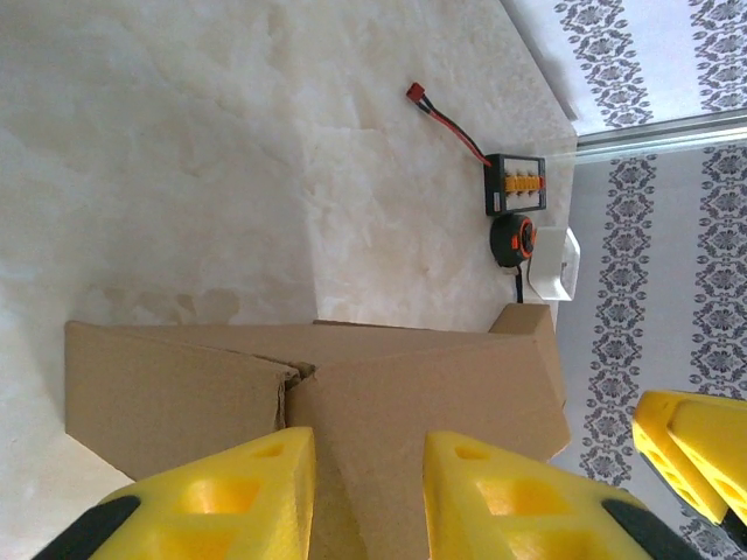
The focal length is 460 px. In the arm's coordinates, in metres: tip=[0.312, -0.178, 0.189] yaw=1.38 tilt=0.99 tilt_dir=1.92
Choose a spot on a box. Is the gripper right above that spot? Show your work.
Box: at (161, 397)
Going straight down, the gripper lands at: (218, 406)
Offset right in the picture: about 0.002 m
Offset up in the picture: about -0.004 m
Picture right, in the arm's axes = (cos(yaw), sin(yaw)) = (cos(1.38), sin(1.38)) = (0.190, 0.982)
Picture up, in the arm's axes = (-sin(yaw), cos(yaw)) = (-0.982, 0.190)
Move = offset right * picture right + offset up * picture up = 0.002 * (0.190, 0.982) + (-0.004) * (-0.982, 0.190) = (0.004, 0.001) m
New position = tip + move = (0.312, -0.178) + (0.004, 0.001) = (0.316, -0.177) m
Length of the move = sqrt(0.004^2 + 0.001^2) = 0.004 m
Lined up (within 0.02 m)? 0.004 < 0.02, so yes
